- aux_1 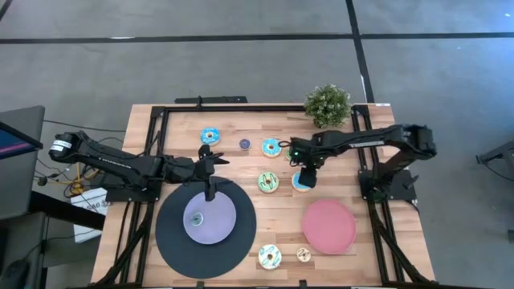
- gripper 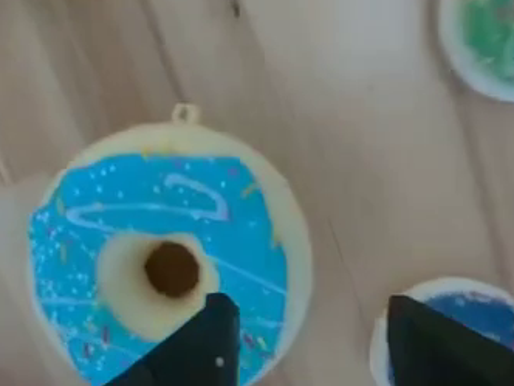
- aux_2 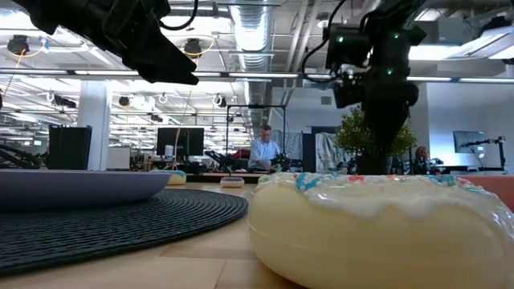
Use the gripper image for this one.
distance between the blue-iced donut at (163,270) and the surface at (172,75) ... 6 cm.
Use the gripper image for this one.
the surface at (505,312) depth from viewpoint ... 14 cm.
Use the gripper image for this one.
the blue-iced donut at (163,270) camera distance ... 14 cm.
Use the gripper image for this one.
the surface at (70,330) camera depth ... 13 cm.
